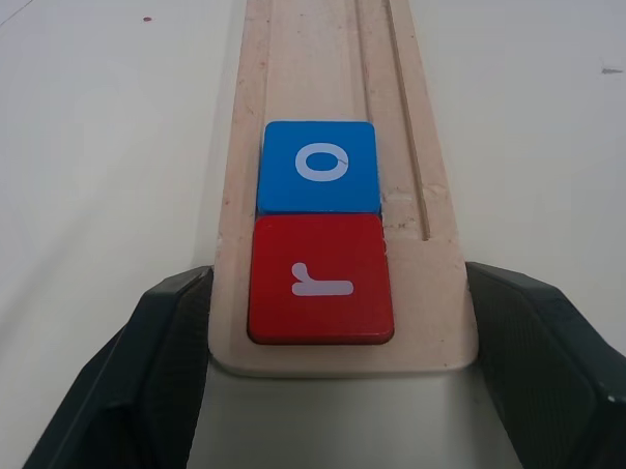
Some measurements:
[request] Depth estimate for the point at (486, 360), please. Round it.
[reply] 4 in
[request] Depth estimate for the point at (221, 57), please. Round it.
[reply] 6 in
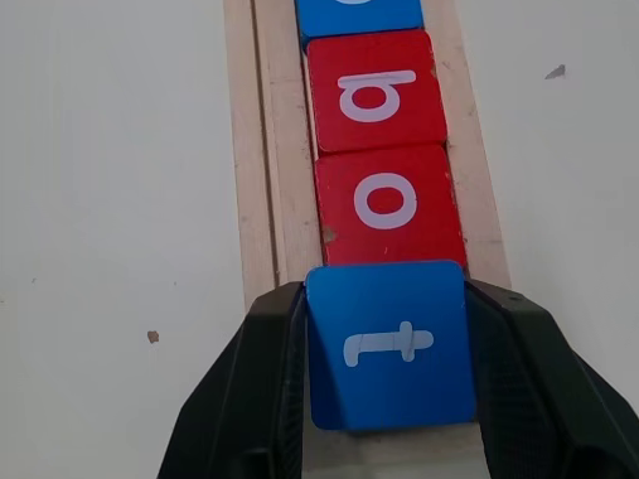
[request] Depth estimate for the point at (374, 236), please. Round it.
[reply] 4 in
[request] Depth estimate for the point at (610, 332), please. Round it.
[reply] 5 in
